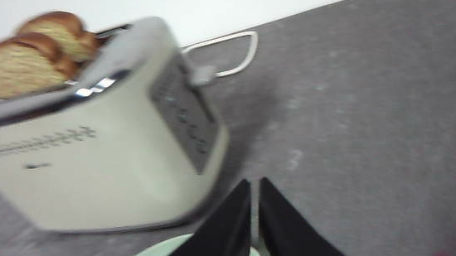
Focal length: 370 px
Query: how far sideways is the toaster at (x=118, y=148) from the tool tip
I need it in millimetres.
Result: 118 millimetres to the left.
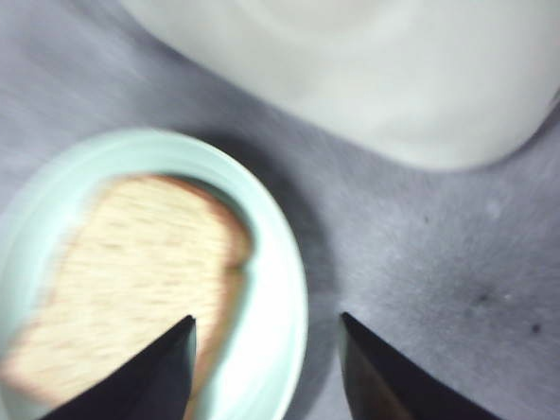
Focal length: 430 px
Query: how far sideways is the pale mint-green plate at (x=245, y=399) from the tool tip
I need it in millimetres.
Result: 11 millimetres to the left.
